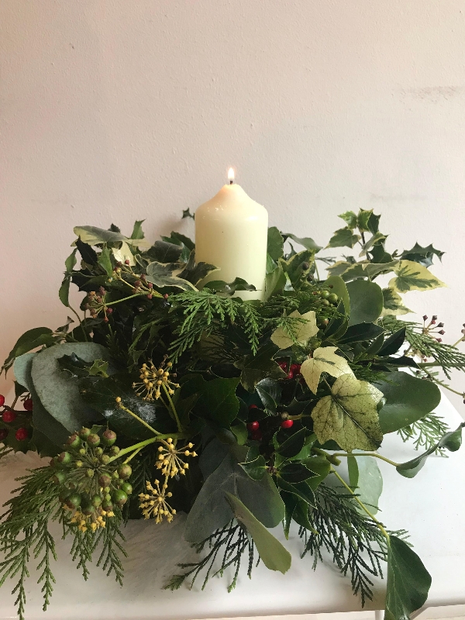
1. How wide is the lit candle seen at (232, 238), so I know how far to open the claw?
7.2cm.
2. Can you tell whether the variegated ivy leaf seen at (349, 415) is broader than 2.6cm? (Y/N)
Y.
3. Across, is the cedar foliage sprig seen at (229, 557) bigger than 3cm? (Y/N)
Y.
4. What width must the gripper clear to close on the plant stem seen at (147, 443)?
0.5cm.
